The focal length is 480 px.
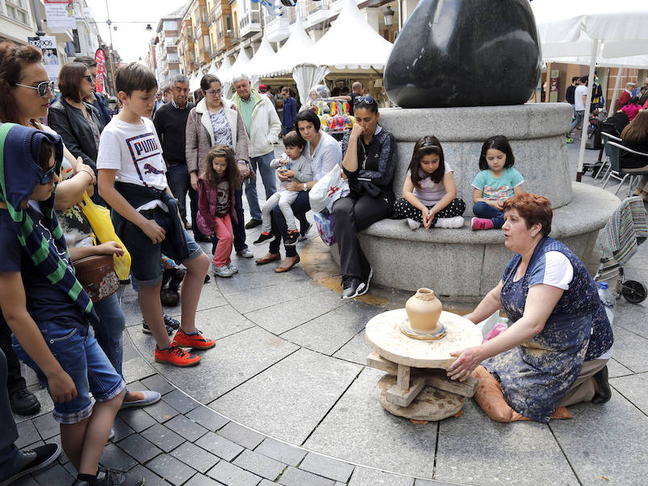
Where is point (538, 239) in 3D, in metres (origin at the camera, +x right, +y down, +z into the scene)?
(1.15, -0.02, 2.57)

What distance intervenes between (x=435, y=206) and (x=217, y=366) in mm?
2236

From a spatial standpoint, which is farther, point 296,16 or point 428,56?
point 296,16

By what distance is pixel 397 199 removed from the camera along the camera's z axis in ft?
15.2

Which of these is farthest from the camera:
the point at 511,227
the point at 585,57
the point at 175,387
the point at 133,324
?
the point at 585,57

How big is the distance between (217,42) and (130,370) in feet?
179

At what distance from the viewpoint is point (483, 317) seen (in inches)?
118

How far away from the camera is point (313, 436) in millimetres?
2638

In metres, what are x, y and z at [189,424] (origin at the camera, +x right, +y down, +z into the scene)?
(-0.79, 1.06, 2.78)

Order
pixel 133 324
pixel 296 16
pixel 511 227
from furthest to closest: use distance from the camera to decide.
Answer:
pixel 296 16 > pixel 133 324 > pixel 511 227

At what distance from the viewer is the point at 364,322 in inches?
154

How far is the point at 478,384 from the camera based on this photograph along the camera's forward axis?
2.72 metres

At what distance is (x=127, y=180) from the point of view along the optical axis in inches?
120

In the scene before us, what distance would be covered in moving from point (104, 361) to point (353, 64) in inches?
473

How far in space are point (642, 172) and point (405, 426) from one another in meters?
6.76

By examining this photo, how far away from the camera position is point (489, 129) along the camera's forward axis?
435cm

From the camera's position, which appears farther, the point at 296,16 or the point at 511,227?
the point at 296,16

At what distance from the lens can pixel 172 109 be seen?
592 centimetres

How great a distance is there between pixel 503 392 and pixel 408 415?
1.94 ft

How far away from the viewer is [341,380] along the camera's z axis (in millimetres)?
3148

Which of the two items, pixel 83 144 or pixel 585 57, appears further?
pixel 585 57

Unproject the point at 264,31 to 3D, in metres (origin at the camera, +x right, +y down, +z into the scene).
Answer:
(-4.14, -14.67, 33.17)

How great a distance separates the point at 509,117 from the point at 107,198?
134 inches
